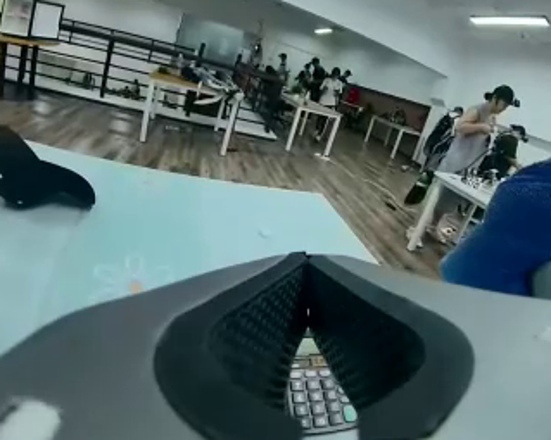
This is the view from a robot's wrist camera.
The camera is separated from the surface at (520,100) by 9.7 ft.
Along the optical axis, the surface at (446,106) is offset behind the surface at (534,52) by 6.1 ft.
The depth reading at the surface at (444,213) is 7.7 ft.
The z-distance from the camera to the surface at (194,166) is 8.3 ft.
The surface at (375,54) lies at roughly 15.3 ft from the camera.
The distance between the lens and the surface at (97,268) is 1.4 ft.
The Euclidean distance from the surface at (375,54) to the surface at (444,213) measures 14.2 ft.
